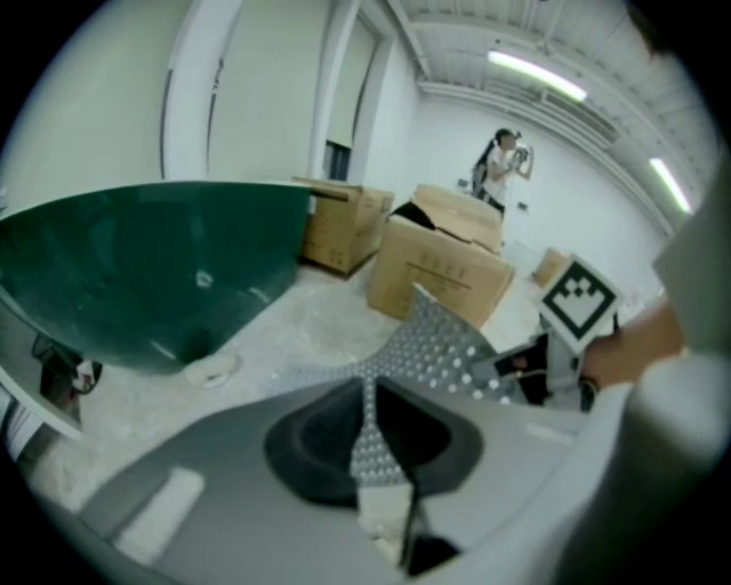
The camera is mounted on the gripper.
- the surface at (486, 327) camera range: 94.5 centimetres
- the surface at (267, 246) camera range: 56.6 centimetres
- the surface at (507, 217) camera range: 232.9 centimetres
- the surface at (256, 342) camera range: 57.9 centimetres
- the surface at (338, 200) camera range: 78.2 centimetres
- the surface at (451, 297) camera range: 67.5 centimetres
